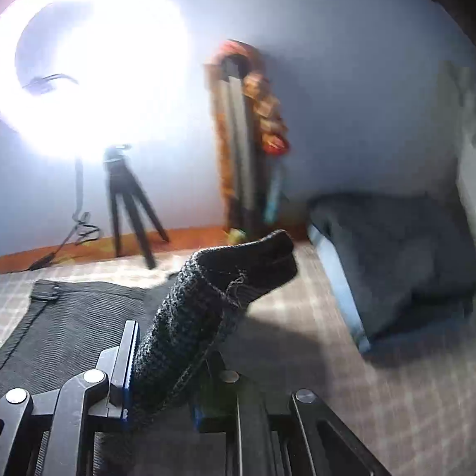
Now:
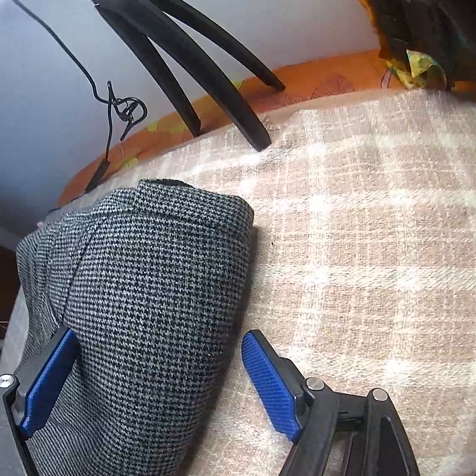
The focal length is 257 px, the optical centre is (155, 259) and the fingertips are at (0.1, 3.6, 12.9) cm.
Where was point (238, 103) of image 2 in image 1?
[147, 242]
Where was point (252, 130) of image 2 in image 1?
[150, 260]
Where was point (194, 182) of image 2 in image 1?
[116, 279]
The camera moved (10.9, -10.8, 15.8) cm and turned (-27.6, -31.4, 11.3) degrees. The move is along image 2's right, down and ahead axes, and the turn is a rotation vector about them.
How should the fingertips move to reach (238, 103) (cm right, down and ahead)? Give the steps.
Match in image 1: (147, 242)
Lens distortion: too large to triangulate
Depth by eye ≈ 13.3 cm
Right of the camera ≈ 5.2 cm
Down from the camera ≈ -9.8 cm
From the fingertips = (right, down, depth) - fingertips = (5.2, -9.8, 13.3) - (0.1, 3.6, 12.9) = (5.1, -13.4, 0.4) cm
Would the fingertips close on that exact spot? no
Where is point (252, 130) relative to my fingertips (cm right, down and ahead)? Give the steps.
Match in image 1: (150, 260)
Lens distortion: too large to triangulate
Depth by eye ≈ 14.2 cm
Right of the camera ≈ 6.2 cm
Down from the camera ≈ -8.3 cm
From the fingertips = (right, down, depth) - fingertips = (6.2, -8.3, 14.2) - (0.1, 3.6, 12.9) = (6.1, -11.9, 1.3) cm
Would the fingertips close on that exact spot? no
